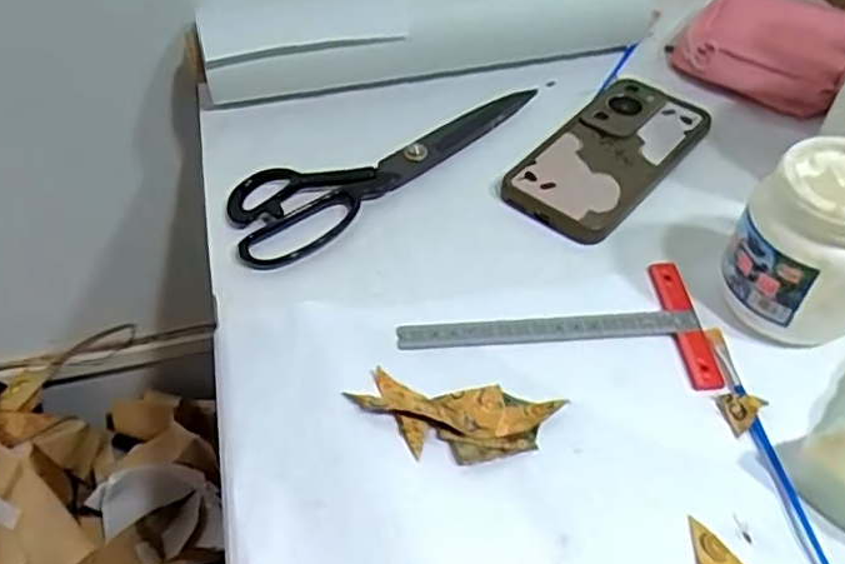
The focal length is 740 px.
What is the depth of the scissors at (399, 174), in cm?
51.5
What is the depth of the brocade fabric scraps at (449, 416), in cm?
37.8
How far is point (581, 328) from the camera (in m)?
0.413
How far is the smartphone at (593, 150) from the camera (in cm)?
51.3
